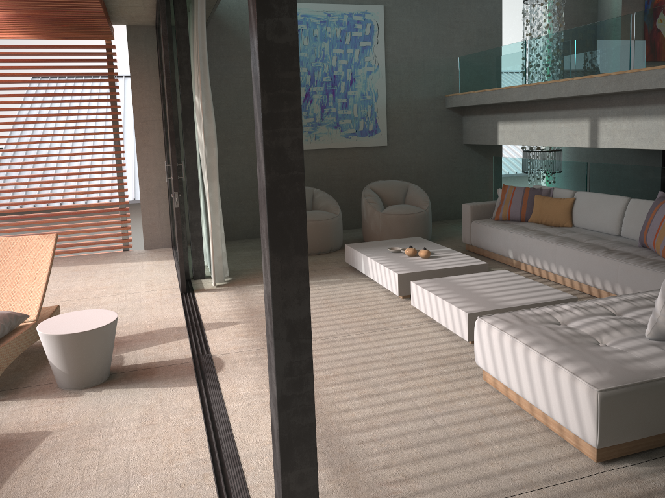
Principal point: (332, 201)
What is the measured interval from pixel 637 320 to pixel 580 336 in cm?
46

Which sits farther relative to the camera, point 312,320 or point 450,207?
point 450,207

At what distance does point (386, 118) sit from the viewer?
8632 mm

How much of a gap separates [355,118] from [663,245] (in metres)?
4.80

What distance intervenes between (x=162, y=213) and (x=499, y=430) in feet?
19.5

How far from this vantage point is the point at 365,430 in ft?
9.54

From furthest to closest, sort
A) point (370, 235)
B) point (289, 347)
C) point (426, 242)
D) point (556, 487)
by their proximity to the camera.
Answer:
point (370, 235)
point (426, 242)
point (556, 487)
point (289, 347)

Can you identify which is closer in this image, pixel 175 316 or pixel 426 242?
pixel 175 316

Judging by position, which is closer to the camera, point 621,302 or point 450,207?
point 621,302

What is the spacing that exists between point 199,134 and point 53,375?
2.75 meters

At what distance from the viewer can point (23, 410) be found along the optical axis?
331 cm

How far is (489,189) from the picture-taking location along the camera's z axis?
930 cm

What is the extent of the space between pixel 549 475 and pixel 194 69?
4.73 m

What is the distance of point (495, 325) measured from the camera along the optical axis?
3.21 metres

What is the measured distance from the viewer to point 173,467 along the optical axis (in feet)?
8.83

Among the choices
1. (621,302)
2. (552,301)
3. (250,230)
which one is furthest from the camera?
(250,230)

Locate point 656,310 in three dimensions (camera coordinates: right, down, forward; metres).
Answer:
(1.64, 0.56, 2.90)

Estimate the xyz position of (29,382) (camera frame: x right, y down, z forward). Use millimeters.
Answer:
(-1943, 1169, 3681)

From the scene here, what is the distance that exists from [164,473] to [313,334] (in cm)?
180

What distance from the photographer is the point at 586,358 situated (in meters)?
2.73

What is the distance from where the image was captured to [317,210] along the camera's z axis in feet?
23.8

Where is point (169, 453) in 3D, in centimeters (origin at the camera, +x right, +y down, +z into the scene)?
(-80, 124, 281)

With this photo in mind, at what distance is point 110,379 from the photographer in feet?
12.1
